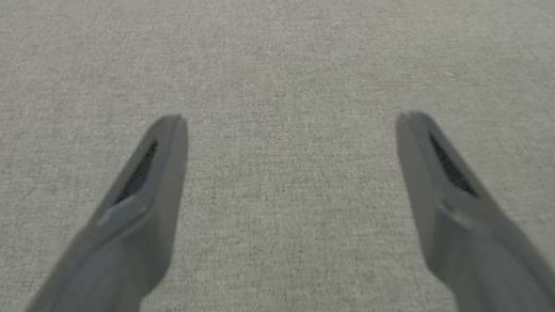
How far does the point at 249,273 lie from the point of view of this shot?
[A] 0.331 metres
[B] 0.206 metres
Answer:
B
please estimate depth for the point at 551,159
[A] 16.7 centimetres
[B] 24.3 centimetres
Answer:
B
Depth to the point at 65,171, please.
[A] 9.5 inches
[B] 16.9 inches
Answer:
A
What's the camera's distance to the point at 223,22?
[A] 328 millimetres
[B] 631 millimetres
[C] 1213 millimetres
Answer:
A
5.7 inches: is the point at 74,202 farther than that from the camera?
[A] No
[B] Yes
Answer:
B
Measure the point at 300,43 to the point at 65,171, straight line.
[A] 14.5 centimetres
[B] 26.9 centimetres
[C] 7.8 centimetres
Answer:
A
